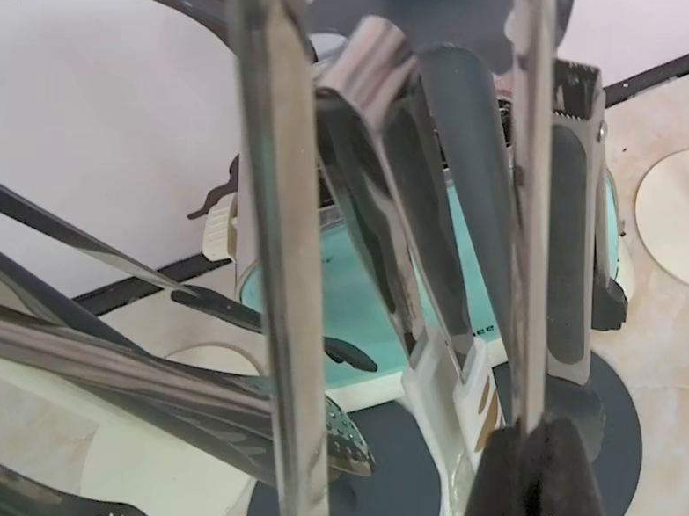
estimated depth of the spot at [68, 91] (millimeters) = 504
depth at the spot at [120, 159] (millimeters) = 564
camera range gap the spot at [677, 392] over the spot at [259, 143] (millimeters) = 347
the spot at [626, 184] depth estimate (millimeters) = 508
